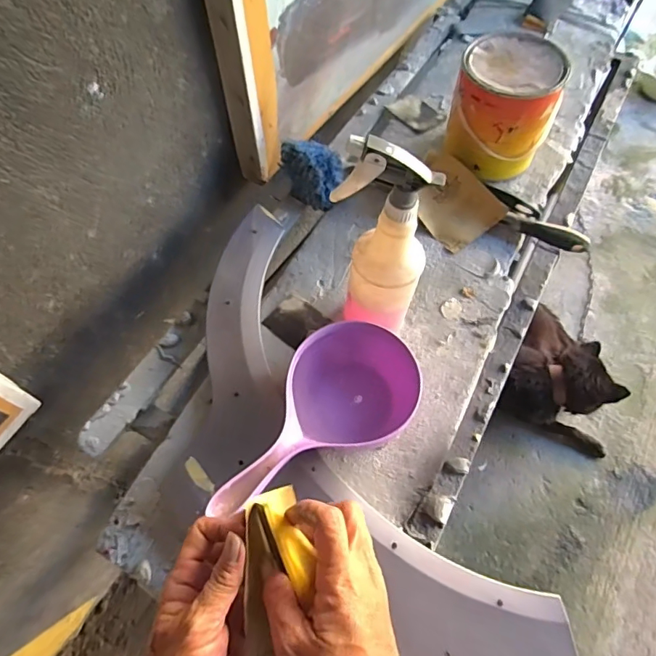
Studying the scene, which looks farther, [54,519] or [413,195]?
[54,519]

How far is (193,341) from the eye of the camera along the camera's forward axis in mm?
704

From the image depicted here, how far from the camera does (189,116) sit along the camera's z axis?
0.691 metres

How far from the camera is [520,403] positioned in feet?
4.548

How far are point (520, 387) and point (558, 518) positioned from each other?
16.16 inches

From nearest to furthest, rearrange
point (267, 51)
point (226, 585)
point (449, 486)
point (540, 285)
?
point (226, 585) < point (449, 486) < point (267, 51) < point (540, 285)

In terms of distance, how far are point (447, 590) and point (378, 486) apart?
130 millimetres

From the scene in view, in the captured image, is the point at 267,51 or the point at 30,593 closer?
the point at 267,51

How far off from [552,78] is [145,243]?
66.1 cm

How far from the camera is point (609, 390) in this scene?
4.408 ft

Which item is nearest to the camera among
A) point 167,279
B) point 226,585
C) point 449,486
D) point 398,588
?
point 226,585

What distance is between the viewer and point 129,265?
73.2 cm

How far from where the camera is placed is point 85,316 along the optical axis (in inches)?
27.89

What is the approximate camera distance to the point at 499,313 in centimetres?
69.1

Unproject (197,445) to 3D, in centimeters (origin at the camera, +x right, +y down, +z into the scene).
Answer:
(-16.4, 14.7, 59.1)

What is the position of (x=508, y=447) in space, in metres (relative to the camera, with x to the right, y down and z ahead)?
(0.576, 0.381, 1.503)

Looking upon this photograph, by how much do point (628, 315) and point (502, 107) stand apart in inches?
56.96

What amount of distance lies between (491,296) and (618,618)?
115.8cm

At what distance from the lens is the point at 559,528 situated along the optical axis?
1390 millimetres

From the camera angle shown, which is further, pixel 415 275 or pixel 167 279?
pixel 167 279

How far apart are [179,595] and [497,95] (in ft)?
2.376

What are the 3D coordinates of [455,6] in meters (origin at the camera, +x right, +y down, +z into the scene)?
(0.300, -0.759, 1.110)

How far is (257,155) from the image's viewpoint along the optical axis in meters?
0.804
